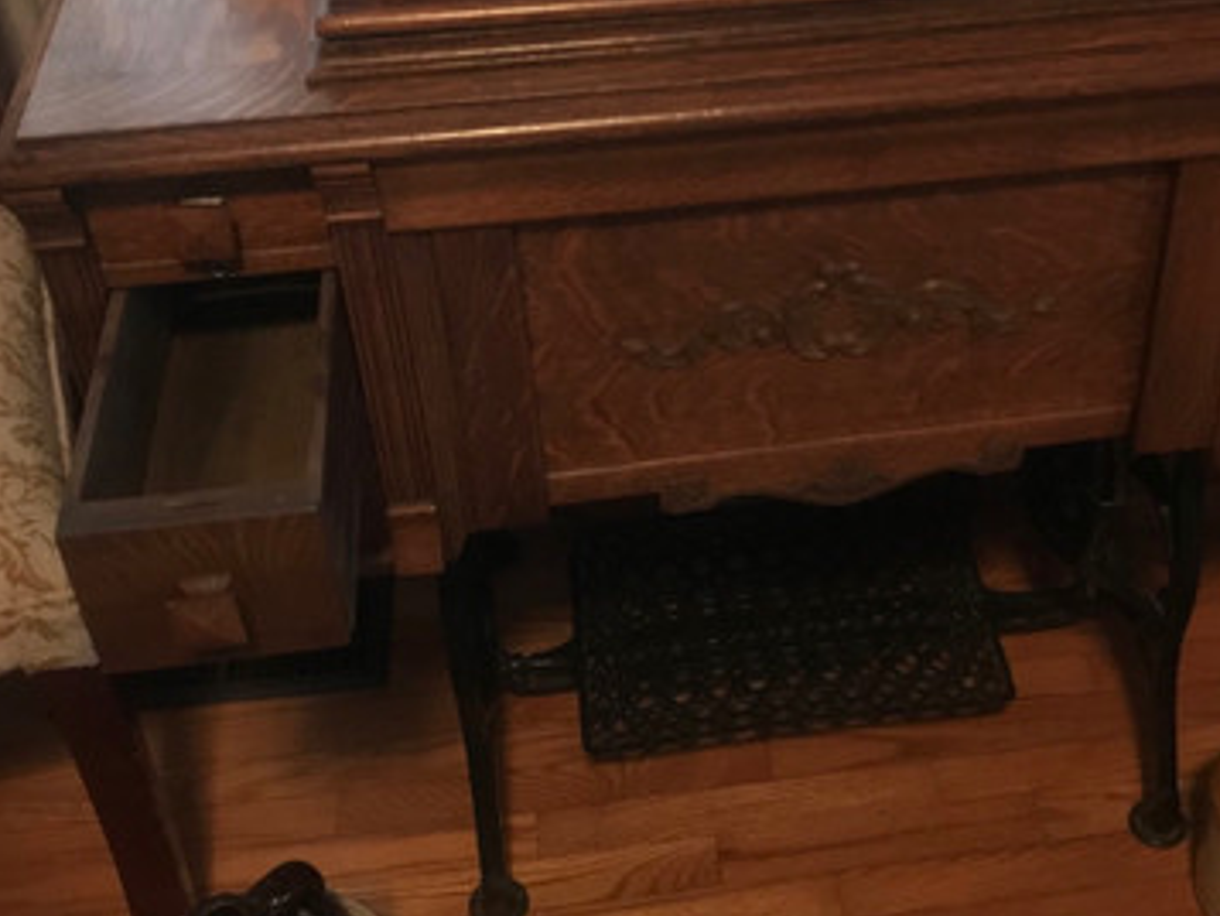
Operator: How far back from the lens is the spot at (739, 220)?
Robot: 1.57 metres
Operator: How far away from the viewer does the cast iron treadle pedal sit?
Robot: 2.13 metres
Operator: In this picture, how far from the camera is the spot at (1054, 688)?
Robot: 2.10 metres
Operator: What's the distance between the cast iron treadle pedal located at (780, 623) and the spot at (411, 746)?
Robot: 0.29 metres
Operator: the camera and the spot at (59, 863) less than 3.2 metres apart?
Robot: yes
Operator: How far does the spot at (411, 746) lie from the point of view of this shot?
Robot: 2.07 metres
